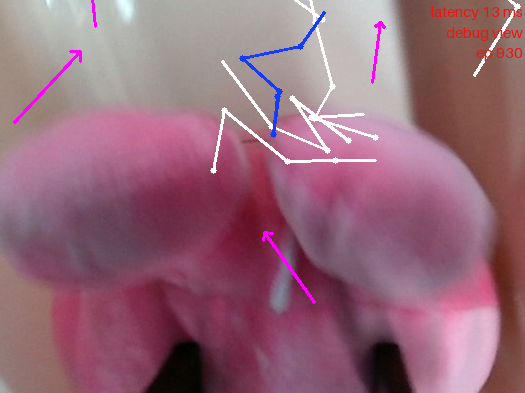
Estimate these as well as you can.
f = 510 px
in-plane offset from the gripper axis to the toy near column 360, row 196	right by 0.8 in, up by 2.4 in
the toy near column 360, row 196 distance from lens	5.2 in
